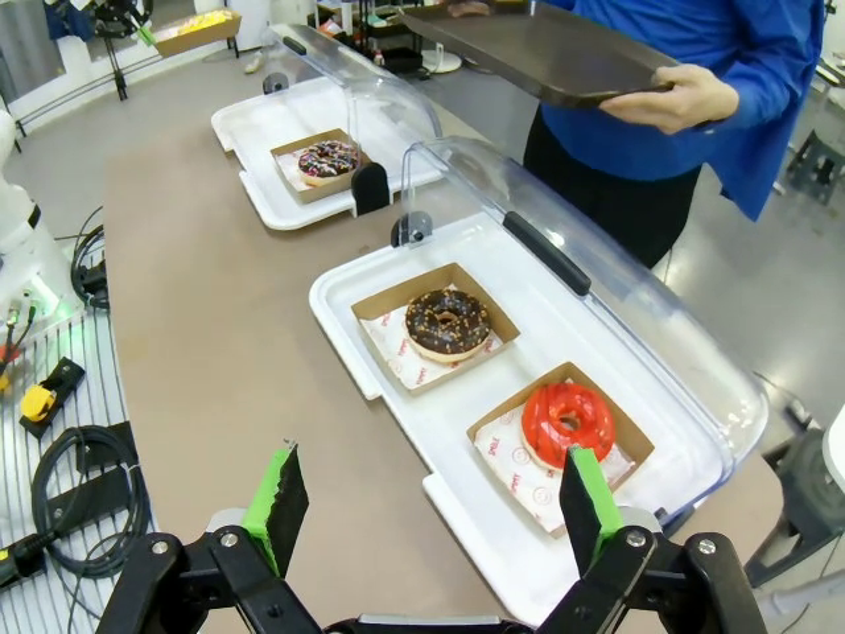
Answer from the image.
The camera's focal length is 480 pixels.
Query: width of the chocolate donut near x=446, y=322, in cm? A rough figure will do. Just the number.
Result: 9
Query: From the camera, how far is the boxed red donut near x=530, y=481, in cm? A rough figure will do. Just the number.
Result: 43
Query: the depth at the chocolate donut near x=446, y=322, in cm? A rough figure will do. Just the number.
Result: 51
